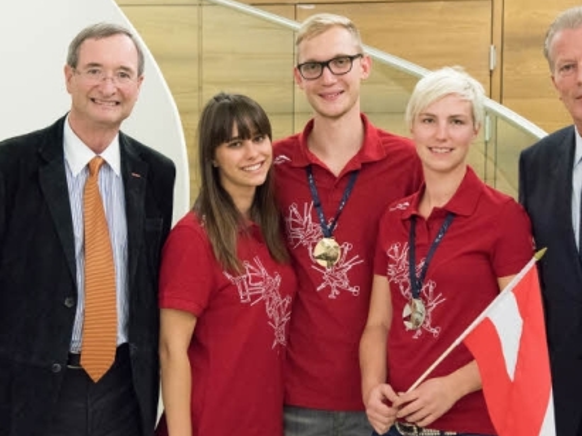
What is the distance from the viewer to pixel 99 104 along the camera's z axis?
7.38 ft

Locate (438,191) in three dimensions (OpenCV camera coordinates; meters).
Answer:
(0.35, -0.06, 2.11)

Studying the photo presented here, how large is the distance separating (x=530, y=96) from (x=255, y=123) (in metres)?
3.65

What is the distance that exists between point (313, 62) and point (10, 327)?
101 centimetres

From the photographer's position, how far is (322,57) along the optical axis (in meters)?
2.35

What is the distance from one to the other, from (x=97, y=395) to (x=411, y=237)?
2.81 feet

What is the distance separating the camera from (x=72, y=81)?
2.30m

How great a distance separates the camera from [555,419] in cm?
210

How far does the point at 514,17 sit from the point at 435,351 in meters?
3.91

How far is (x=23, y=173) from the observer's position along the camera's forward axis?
222 cm

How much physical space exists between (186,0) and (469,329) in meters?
2.56

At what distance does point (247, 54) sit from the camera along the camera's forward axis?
13.2ft

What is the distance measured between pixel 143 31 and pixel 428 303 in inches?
96.8

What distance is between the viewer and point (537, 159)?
229 cm

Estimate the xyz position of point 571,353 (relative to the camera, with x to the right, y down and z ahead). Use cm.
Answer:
(66, 32, 208)

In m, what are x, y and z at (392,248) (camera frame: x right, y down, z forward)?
(0.24, 0.07, 2.13)

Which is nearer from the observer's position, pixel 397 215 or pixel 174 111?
pixel 397 215

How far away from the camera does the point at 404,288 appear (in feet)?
6.84

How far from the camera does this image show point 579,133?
2.17 metres

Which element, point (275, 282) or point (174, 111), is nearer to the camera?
point (275, 282)

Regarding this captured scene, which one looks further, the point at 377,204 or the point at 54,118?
the point at 54,118
